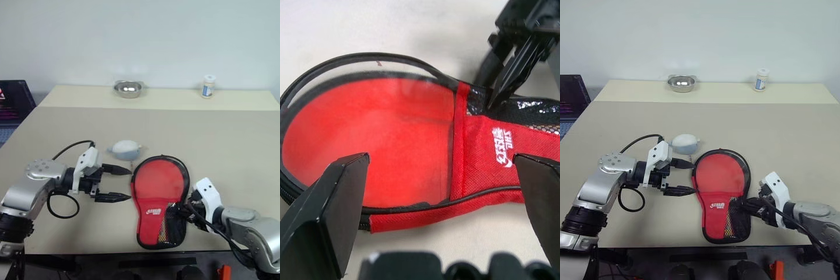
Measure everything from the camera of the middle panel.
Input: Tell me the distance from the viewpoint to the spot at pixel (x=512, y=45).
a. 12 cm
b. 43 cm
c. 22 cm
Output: c. 22 cm
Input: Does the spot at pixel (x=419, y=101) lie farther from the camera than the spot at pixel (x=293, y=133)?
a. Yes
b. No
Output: a. Yes
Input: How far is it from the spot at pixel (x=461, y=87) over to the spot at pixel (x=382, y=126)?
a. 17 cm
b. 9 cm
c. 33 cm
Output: b. 9 cm
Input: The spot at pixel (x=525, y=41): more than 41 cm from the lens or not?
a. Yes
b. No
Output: b. No
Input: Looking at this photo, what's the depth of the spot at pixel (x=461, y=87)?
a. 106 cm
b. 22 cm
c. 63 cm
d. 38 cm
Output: b. 22 cm
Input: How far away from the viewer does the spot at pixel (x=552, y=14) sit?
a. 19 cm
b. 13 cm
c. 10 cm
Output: a. 19 cm
